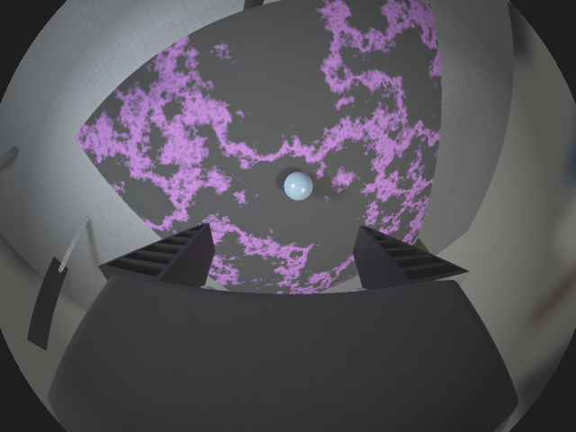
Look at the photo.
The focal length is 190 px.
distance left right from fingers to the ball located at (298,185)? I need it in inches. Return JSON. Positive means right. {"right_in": 0.9}
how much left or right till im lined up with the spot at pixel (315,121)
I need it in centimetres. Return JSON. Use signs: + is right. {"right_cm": 5.5}
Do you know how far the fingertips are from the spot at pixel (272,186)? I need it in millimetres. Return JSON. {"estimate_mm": 313}
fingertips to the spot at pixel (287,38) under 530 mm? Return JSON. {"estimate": true}
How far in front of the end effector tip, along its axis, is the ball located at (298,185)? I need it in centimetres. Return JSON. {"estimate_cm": 25.6}
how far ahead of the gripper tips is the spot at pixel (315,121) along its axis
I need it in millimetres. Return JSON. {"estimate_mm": 291}
